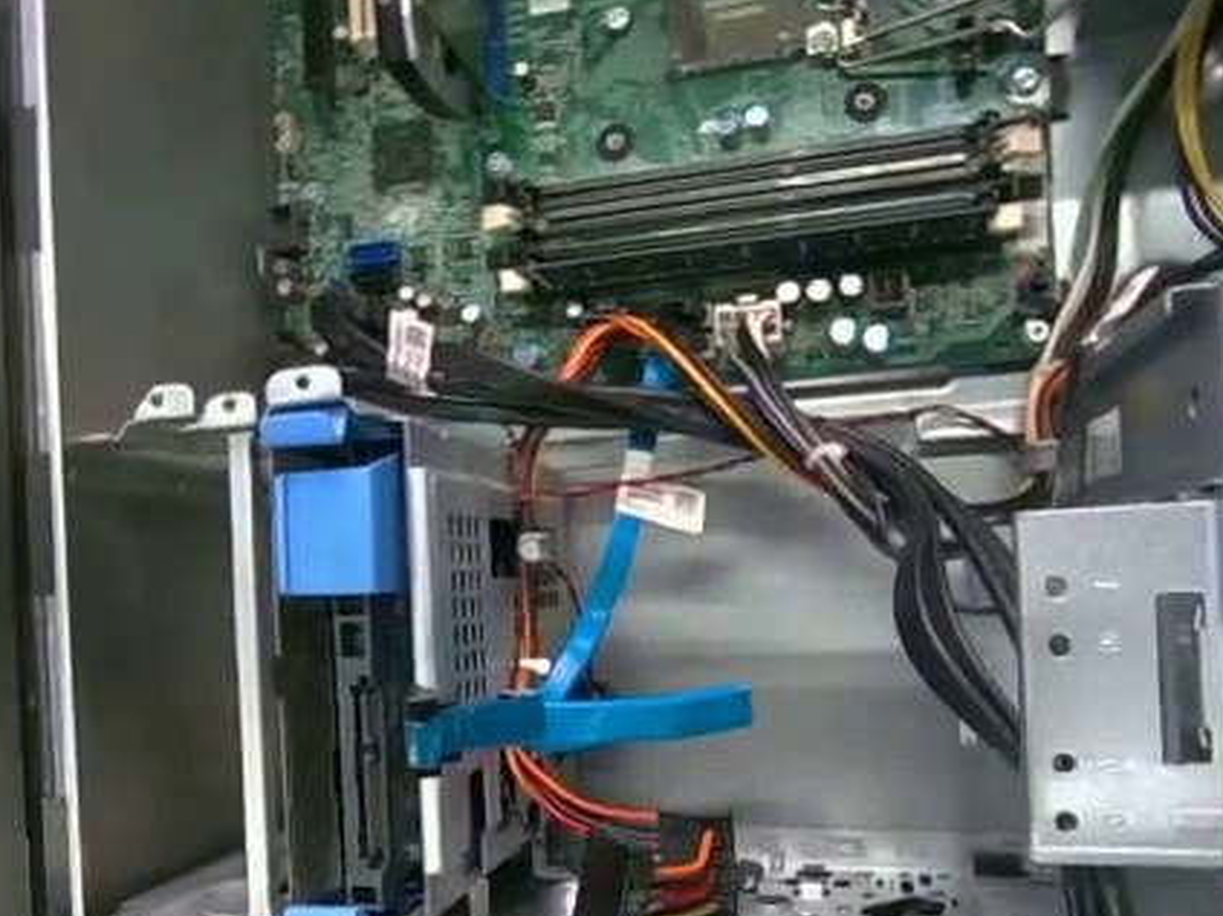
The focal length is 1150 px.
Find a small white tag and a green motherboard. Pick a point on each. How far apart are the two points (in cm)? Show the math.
Small white tag: pixel (406, 336), depth ≈ 30.9 cm
Green motherboard: pixel (761, 47), depth ≈ 34.8 cm
Gap across the image ≈ 14.4 cm
Depth gap = 34.8 - 30.9 = 3.9 cm
Total distance = √(gap across the image² + depth gap²) = √(14.4² + 3.9²) = 14.9 cm
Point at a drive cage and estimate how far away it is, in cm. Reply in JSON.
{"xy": [247, 712], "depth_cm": 25.3}
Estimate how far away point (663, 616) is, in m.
0.38
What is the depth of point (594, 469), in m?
0.35
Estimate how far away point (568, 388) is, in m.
0.31
